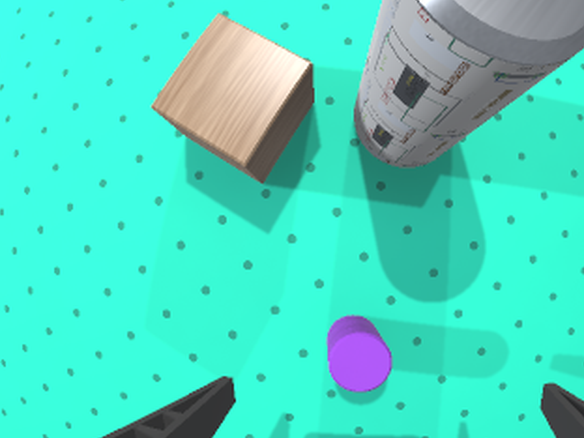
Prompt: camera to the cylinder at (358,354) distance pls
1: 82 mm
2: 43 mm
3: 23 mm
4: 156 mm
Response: 4

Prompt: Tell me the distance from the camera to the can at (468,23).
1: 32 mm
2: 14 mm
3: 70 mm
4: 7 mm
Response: 3

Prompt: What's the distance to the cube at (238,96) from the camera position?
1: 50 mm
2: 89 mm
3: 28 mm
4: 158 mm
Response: 4

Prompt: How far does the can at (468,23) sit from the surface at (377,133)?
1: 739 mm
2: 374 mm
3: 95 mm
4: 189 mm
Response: 3

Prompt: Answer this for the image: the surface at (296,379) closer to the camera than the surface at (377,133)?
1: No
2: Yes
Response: 1

